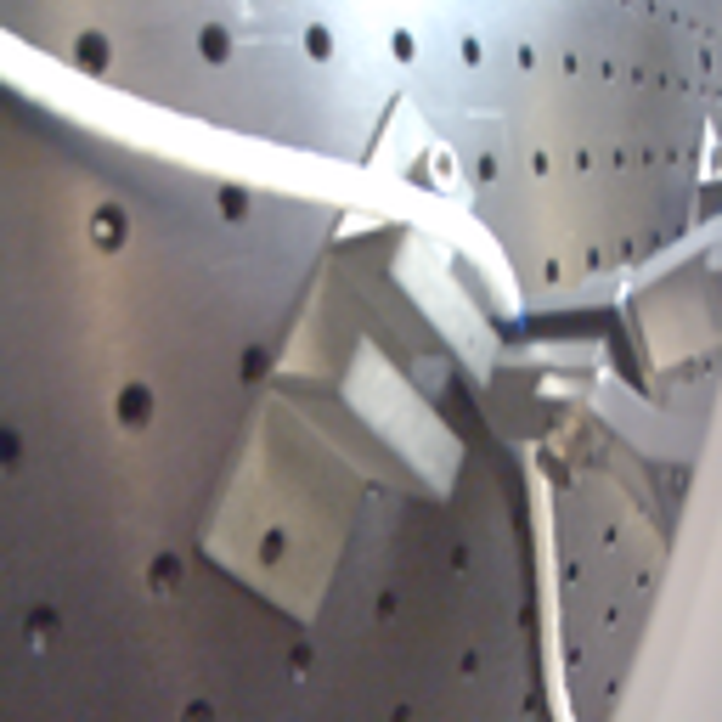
**Now determine: the point at (578,375) or the point at (657,222), which is farther from the camera?**
point at (657,222)

**distance camera the angular grey bracket near (352,397)
Measure in meters. No need to be exact. Digits only.**
0.09

**Is the point at (685,59) farther from the camera than the point at (132,600)?**
yes

**What is the direct line distance between the point at (685,59) and the angular grey bracket near (352,397), in meters? No need to be exact. Digits only.**
0.23

**Is the point at (595,188) or the point at (194,217) the nearer one?**
point at (194,217)

**What is the distance between the camera and the point at (31,566), in meters? No need to be exact. Digits only.**
0.08

